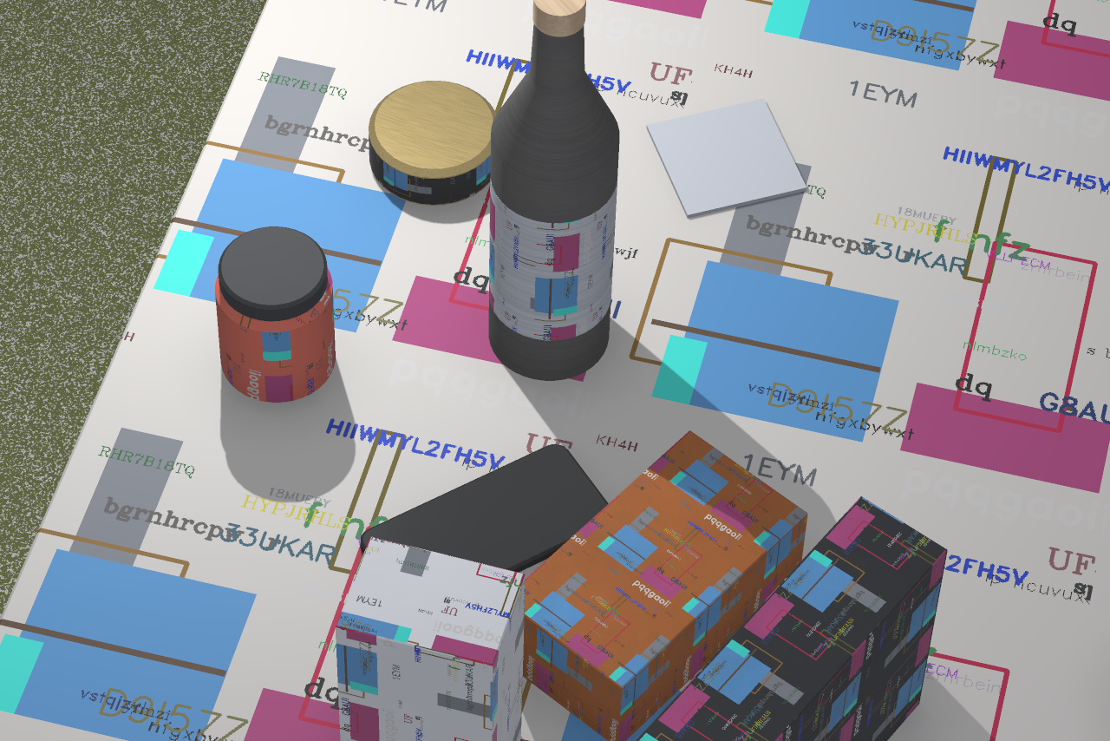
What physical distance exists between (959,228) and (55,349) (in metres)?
1.15

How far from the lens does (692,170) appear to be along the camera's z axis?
2.35 meters

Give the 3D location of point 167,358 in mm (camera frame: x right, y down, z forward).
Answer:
(-242, -7, 2246)

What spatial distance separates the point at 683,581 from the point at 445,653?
0.20 meters

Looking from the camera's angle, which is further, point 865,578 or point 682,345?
point 682,345

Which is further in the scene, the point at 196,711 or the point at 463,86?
the point at 463,86

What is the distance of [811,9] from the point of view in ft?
8.03

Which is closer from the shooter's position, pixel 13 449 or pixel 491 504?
pixel 491 504

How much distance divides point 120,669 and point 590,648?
28.1 cm

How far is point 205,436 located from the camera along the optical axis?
2.21 m

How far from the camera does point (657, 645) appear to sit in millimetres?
2043

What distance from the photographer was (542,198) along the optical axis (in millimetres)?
2108

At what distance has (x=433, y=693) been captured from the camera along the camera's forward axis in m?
1.95

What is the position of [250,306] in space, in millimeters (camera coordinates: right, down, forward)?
(-182, -38, 2154)

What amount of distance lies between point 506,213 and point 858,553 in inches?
12.59

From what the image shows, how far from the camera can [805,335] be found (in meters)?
2.27

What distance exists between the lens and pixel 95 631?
6.948 ft

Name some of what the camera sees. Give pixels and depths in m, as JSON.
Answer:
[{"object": "can", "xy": [432, 142], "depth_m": 2.317}, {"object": "phone", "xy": [503, 513], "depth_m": 2.167}]
